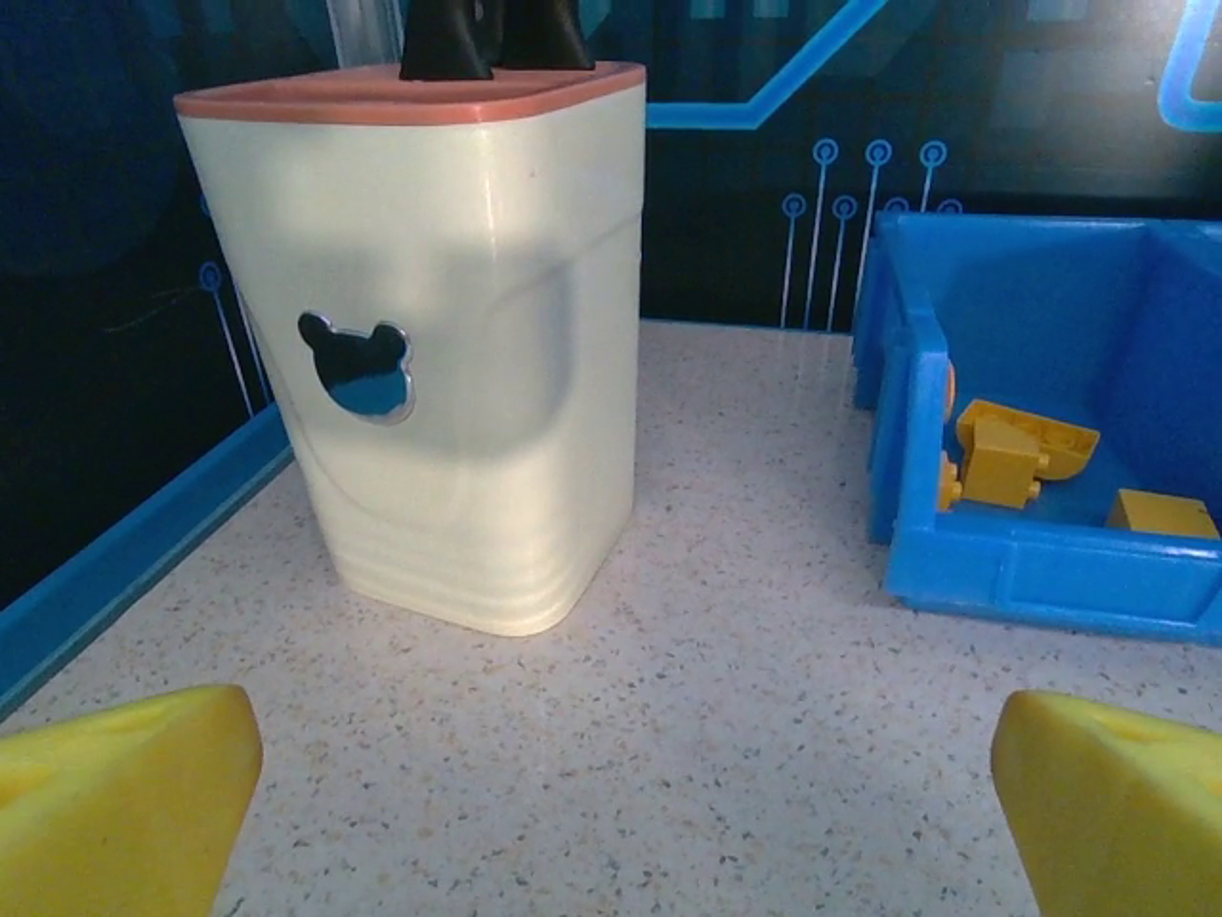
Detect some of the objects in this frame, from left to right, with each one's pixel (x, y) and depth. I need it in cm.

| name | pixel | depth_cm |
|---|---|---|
| white plastic container | [440, 283] | 22.5 |
| black plastic object | [443, 39] | 24.7 |
| black plastic object | [547, 35] | 27.0 |
| yellow toy block | [949, 486] | 33.5 |
| yellow toy block | [1003, 465] | 35.8 |
| yellow toy block | [1068, 447] | 37.5 |
| blue plastic bin | [1114, 327] | 41.6 |
| yellow toy block | [1133, 511] | 31.2 |

